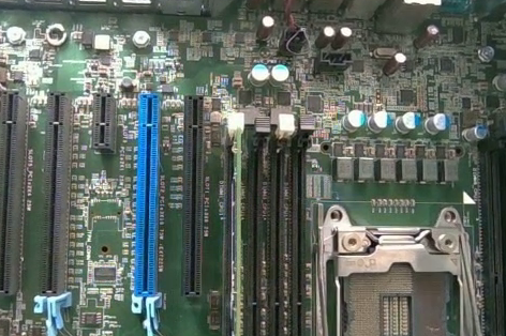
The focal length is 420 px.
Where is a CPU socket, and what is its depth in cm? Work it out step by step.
Position in the image: (397, 321)
Edge pixels: (316, 316), (477, 316)
Span in the image = 477 - 316 = 161 px
Real span ≈ 7.8 cm
Distance from the camera = focal length · real span / span in the image = 420 · 7.8 / 161 = 20.3 cm
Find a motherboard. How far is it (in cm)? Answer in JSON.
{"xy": [170, 187], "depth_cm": 19.8}
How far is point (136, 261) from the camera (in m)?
0.187
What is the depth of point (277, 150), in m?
0.195
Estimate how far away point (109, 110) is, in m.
0.189
